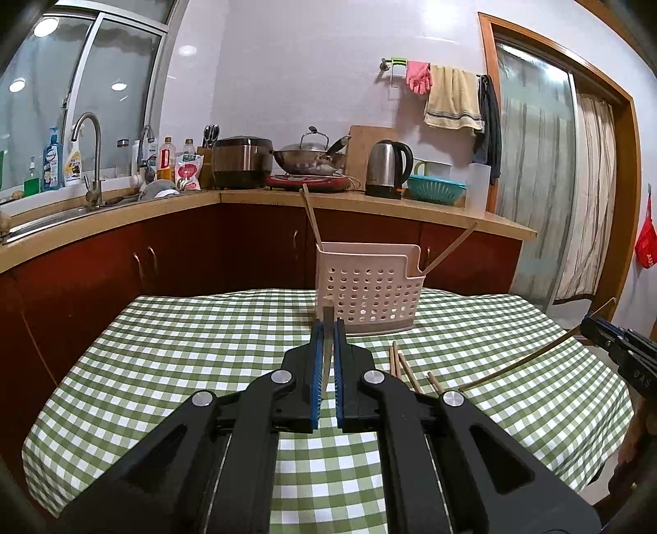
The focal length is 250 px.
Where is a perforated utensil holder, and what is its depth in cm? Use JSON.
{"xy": [373, 282], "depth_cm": 39.1}
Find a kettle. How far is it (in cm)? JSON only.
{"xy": [386, 173], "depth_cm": 90.3}
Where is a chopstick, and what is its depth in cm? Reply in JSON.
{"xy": [304, 189], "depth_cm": 39.8}
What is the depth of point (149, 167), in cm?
89.5
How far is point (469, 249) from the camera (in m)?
0.718
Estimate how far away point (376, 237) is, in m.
0.785
